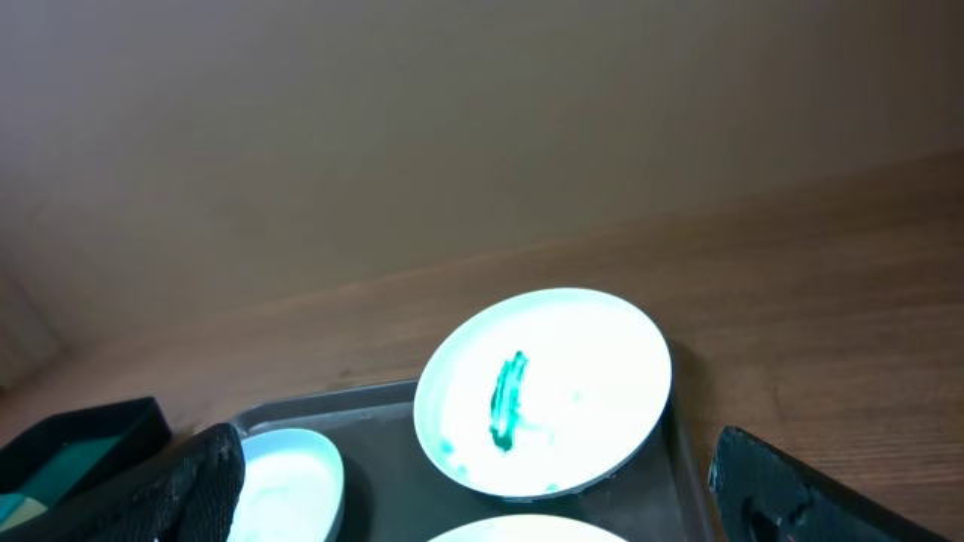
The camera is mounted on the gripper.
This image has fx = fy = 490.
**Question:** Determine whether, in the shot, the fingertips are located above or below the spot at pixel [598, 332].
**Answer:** below

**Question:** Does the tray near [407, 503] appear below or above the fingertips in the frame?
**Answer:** below

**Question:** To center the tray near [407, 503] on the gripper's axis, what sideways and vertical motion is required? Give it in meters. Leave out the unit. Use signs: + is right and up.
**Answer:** [-0.048, -0.206]

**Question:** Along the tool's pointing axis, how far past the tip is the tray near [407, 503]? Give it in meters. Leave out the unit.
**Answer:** 0.159

